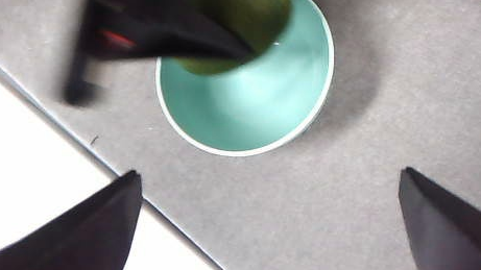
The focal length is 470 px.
Input: Is the avocado located at (242, 10) farther from the camera than the bowl located at (262, 105)? Answer farther if so, closer if not.
Output: Closer.
Input: Judging by the image, which way, down or up, should the bowl located at (262, 105) go to reach the avocado located at (242, 10)?
Output: Up.
Input: Is the claw currently positioned right of the avocado located at (242, 10)?
Output: Yes.
